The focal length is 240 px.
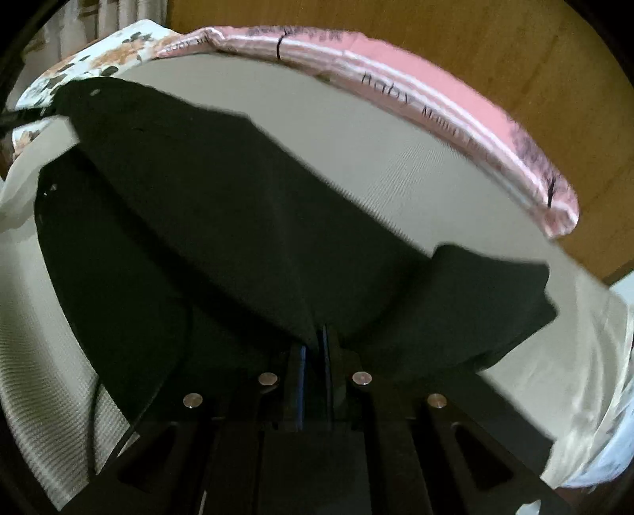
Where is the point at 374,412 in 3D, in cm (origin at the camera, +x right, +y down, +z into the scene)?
(1.8, 4.3, 6.3)

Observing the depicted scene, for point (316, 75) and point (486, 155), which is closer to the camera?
point (486, 155)

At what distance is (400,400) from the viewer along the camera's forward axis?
0.070m

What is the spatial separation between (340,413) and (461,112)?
437 mm

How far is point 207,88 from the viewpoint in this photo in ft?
0.998

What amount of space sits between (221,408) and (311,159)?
0.816ft

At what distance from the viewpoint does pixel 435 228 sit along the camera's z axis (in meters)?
0.243

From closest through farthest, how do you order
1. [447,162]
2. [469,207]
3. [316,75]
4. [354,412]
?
[354,412]
[469,207]
[447,162]
[316,75]

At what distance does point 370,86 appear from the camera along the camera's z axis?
0.325m

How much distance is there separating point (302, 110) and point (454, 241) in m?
0.267

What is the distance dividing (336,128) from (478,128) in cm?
24.2

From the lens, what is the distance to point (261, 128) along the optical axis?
264 millimetres

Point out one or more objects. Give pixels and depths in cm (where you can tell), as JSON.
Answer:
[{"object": "pants", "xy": [222, 222]}, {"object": "white mat", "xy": [396, 150], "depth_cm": 29.4}]

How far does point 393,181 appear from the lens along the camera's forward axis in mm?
262

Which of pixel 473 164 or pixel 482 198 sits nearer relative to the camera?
pixel 482 198

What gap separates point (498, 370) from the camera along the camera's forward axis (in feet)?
0.596

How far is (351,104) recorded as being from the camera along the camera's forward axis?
33.5cm

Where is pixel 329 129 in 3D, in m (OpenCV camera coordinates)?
(0.019, -0.183, 0.286)
